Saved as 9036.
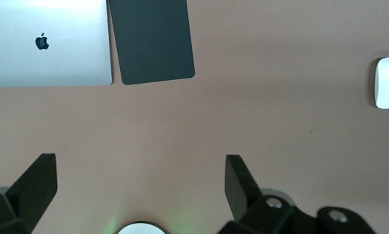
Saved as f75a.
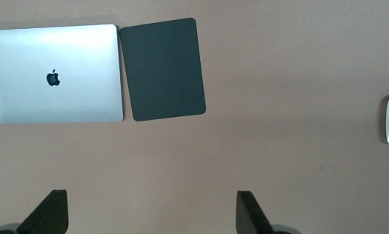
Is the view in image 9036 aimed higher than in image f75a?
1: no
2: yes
1
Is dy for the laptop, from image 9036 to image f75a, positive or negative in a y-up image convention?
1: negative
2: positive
1
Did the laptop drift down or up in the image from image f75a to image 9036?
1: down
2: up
2
